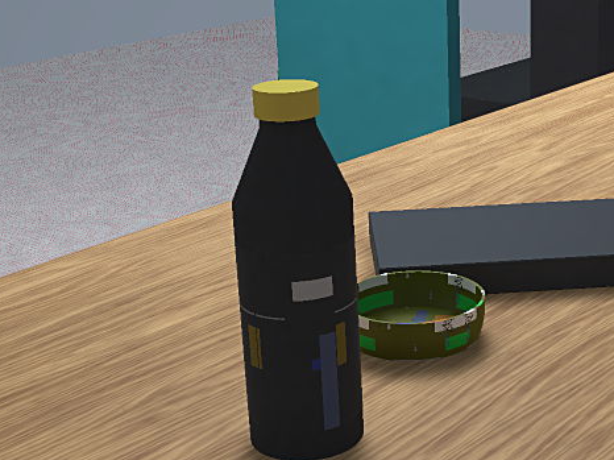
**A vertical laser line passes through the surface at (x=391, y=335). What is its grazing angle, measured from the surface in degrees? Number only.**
3

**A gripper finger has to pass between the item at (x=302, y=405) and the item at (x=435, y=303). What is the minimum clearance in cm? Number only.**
6

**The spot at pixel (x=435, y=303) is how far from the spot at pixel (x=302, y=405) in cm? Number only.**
20

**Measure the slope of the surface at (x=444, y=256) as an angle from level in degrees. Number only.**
0

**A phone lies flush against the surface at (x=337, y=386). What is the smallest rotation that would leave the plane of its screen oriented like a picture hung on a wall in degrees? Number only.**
0

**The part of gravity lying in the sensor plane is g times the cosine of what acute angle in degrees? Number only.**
18

